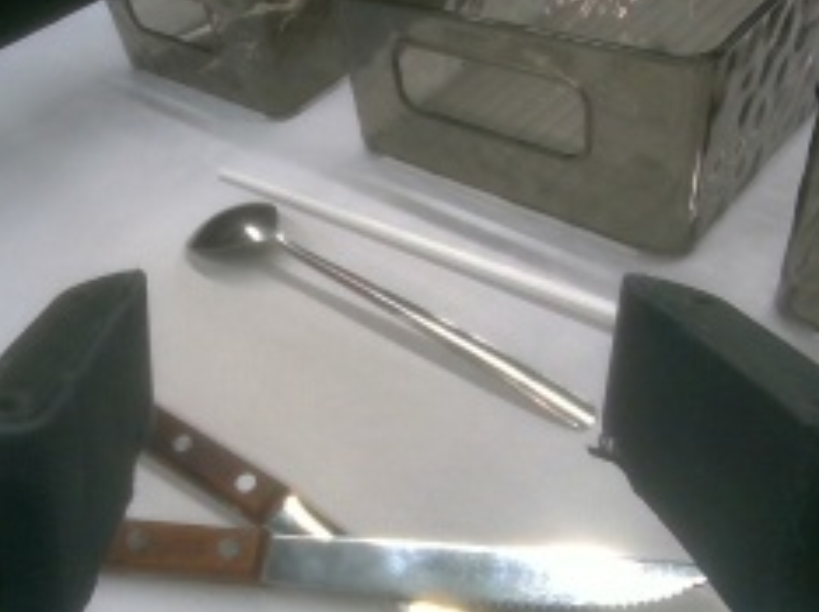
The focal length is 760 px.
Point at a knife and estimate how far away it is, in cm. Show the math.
Position in the image: (561, 575)
Endpoints: (403, 599), (407, 540)
Apparent span = √((407 − 403)² + (599 − 540)²) = 59 px
Physical span ≈ 1.4 cm
Distance = focal length × physical span ÷ apparent span = 760 × 1.4 ÷ 59 = 18.0 cm
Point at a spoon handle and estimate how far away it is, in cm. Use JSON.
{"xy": [544, 393], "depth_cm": 22.9}
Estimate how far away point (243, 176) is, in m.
0.354
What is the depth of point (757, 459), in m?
0.073
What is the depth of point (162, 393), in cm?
26.3
